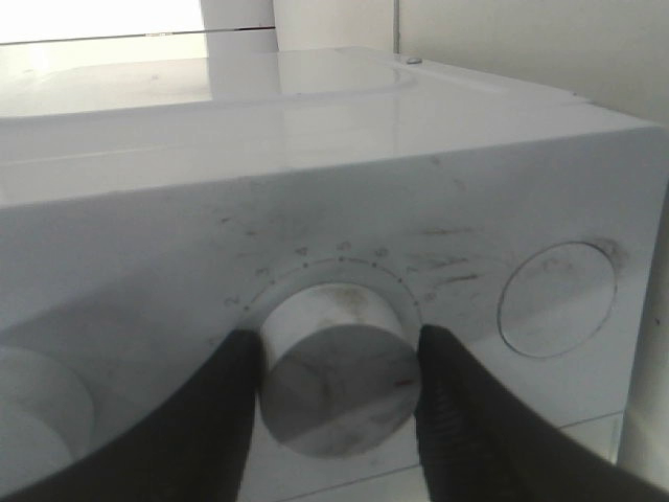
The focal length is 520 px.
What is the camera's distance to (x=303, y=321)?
110 millimetres

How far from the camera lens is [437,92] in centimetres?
19.1

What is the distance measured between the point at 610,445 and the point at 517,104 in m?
0.114

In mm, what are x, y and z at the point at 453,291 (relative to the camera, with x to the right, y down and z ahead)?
(30, 15, 132)

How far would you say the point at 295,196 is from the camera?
11.3 centimetres

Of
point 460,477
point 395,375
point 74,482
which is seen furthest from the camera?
point 395,375

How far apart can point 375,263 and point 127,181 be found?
2.27 inches

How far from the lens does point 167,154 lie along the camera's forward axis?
0.125m

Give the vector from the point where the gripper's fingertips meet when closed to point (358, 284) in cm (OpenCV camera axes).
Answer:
(0.5, -1.8, 0.3)

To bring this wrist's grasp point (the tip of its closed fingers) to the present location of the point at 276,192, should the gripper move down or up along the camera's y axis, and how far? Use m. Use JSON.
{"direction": "up", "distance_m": 0.039}

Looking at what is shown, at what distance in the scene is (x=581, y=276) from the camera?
14.1 cm

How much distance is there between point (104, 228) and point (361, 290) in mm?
57

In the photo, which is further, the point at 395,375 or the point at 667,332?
the point at 667,332

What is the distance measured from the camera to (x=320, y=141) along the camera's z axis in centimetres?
13.1

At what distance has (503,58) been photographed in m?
0.239

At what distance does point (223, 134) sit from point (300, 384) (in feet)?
0.232

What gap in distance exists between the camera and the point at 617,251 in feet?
0.461

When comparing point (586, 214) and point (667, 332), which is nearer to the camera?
point (586, 214)

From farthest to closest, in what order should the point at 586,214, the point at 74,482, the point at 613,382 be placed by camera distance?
1. the point at 613,382
2. the point at 586,214
3. the point at 74,482

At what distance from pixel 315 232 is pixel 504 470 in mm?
64

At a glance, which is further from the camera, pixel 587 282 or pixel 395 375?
pixel 587 282

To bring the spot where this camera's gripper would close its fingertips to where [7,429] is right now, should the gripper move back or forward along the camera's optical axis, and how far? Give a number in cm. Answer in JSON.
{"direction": "back", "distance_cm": 2.2}

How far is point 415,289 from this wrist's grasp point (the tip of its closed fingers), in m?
0.027

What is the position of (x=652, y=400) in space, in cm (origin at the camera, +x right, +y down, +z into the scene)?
(10.7, 5.7, 17.8)

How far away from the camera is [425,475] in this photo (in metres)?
0.108

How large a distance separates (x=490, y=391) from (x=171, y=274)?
6.8 centimetres

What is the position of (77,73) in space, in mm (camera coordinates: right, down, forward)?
(-142, -87, 291)
